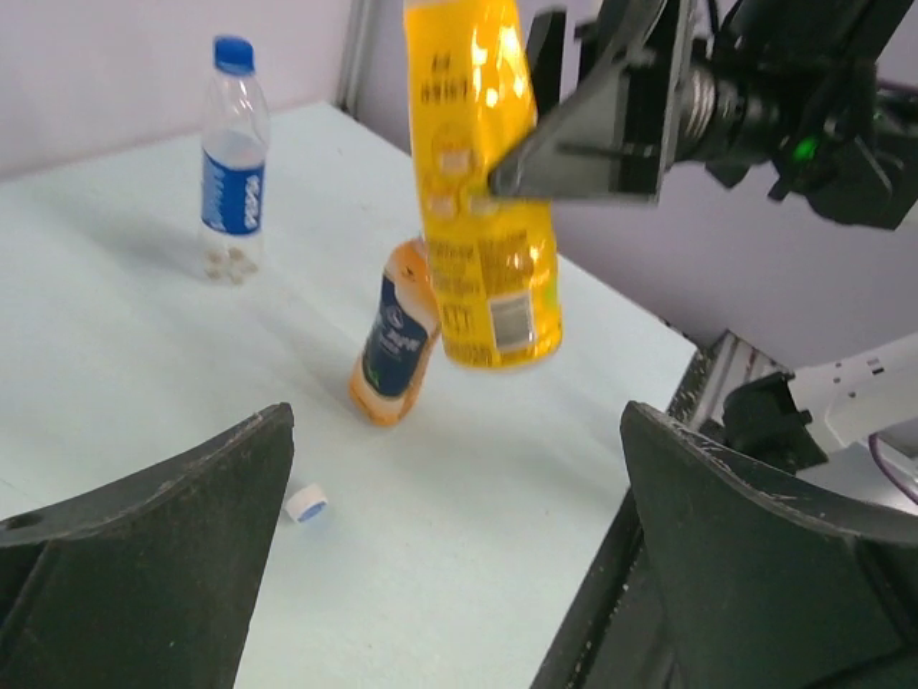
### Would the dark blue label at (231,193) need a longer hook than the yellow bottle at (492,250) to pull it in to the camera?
yes

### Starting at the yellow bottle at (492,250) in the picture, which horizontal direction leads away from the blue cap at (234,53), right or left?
right

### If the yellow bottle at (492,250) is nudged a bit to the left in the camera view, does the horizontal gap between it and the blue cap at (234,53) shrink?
yes

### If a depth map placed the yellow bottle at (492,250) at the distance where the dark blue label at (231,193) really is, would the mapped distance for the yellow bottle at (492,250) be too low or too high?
too high

